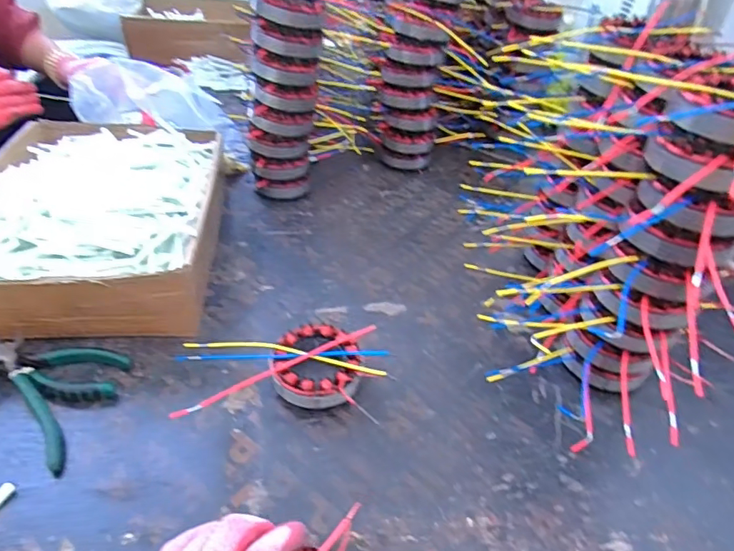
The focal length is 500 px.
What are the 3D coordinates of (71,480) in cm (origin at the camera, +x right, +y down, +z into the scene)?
(-23.4, 16.3, 39.6)

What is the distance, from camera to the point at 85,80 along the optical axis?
2.145ft

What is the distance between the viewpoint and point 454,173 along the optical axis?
0.834 m

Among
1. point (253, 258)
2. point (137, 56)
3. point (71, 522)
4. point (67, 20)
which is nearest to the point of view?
point (71, 522)

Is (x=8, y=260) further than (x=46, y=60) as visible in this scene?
No

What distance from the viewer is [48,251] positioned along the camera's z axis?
47.3cm

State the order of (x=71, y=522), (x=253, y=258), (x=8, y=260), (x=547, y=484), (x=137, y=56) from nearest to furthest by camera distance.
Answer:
(x=71, y=522) → (x=547, y=484) → (x=8, y=260) → (x=253, y=258) → (x=137, y=56)

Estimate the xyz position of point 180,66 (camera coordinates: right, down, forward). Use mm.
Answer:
(-386, -432, 1051)

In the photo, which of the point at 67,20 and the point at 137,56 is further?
the point at 67,20

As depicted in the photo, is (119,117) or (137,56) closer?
(119,117)

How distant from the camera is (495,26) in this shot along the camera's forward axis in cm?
84.3

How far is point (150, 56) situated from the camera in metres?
1.057

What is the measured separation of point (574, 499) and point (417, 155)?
0.566 metres

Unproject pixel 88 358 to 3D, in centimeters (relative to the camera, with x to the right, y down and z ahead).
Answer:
(-26.5, 8.0, 47.9)

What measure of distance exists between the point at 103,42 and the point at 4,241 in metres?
1.043

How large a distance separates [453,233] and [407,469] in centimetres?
37.1

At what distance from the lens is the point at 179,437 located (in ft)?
1.410

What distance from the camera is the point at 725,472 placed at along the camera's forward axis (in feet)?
1.446

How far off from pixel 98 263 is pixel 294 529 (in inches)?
12.43

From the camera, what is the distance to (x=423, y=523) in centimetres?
39.1

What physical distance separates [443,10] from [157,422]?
27.51 inches

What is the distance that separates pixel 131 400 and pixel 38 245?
0.172 m

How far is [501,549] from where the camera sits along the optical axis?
378 millimetres
